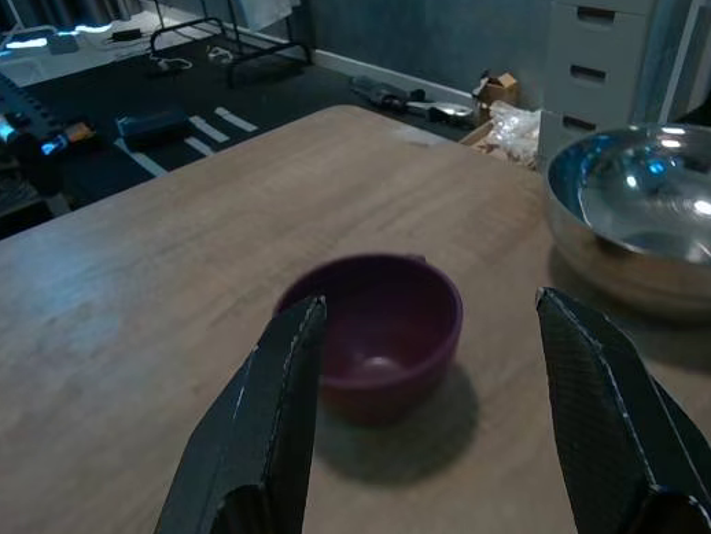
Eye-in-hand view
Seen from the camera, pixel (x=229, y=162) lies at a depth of 59cm.
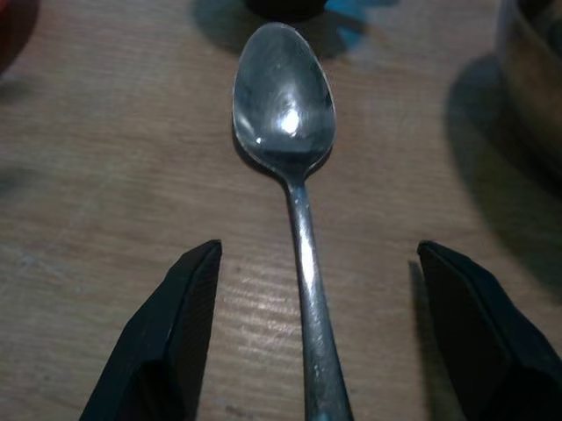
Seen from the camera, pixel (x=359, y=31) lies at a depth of 17cm.
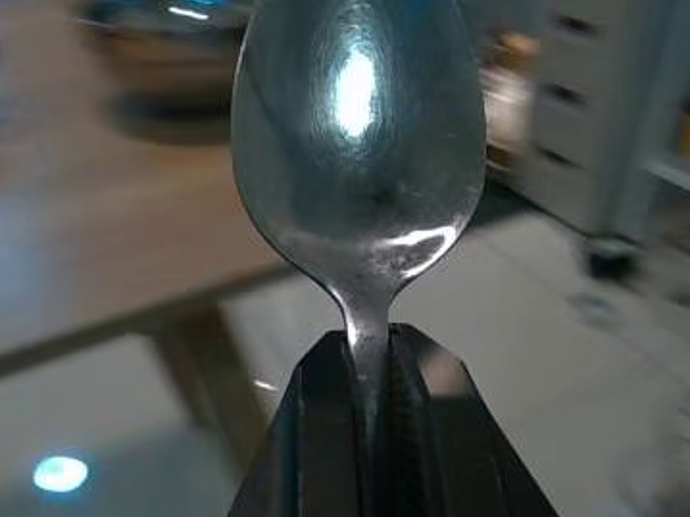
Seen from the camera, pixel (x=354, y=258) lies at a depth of 12cm.
